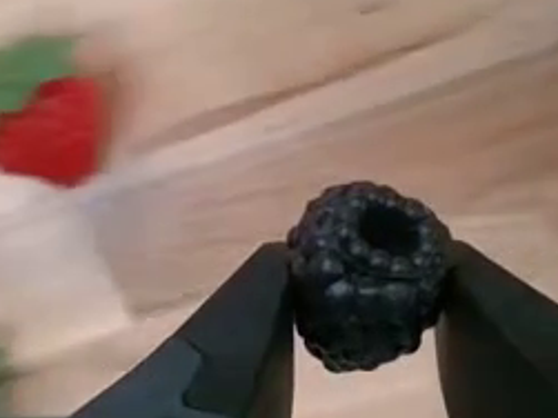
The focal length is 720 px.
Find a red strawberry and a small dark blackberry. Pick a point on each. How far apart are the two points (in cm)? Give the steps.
Red strawberry: pixel (43, 121), depth ≈ 16.9 cm
Small dark blackberry: pixel (365, 274), depth ≈ 9.6 cm
Offset in the image plane ≈ 7.3 cm
Depth offset = 16.9 - 9.6 = 7.3 cm
Total distance = sqrt(offset in the image plane^2 + depth offset^2) = sqrt(7.3^2 + 7.3^2) = 10.3 cm
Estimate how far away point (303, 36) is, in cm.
18.3
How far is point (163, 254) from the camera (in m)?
0.202
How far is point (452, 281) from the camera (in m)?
0.094
